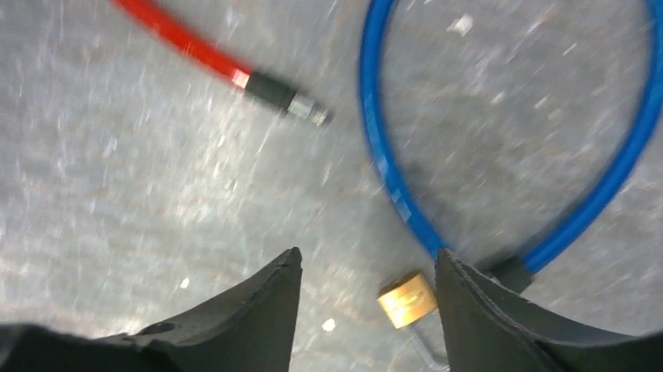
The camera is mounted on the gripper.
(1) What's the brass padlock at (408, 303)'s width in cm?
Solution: 3.2
